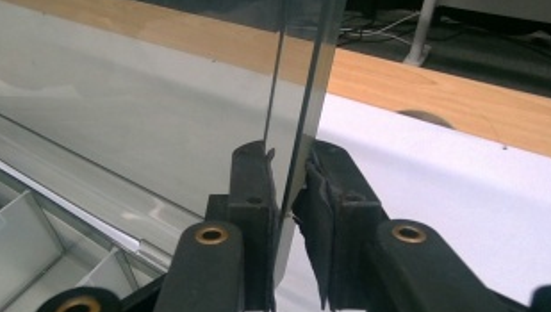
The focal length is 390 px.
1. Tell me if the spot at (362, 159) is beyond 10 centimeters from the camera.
yes
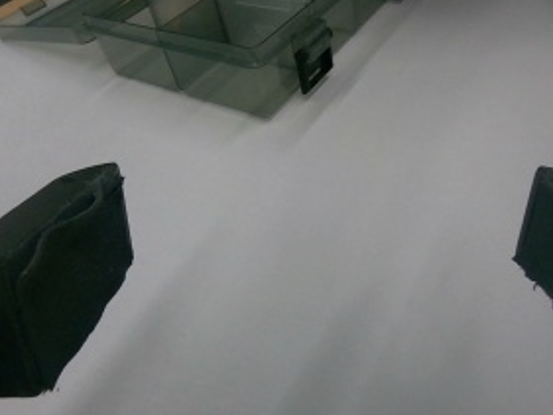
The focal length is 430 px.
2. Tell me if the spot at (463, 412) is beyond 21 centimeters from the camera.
no
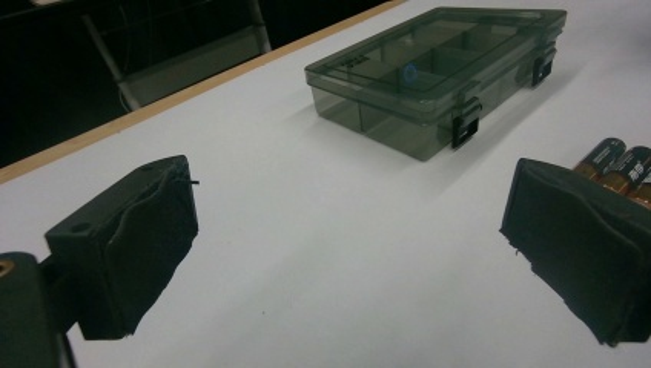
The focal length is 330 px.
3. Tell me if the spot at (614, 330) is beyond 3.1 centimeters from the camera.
yes
